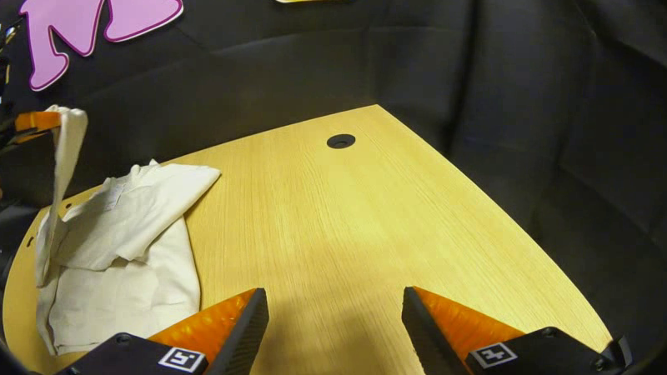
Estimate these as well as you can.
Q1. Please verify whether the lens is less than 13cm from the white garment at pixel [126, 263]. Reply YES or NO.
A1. NO.

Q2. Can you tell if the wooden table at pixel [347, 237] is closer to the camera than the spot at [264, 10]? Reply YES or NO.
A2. YES.

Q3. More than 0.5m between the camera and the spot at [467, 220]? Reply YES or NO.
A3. NO.

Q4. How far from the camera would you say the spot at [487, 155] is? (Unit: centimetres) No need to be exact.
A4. 62cm.

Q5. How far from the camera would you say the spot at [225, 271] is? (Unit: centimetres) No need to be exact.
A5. 30cm.

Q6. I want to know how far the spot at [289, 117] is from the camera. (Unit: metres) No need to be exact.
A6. 0.59m.

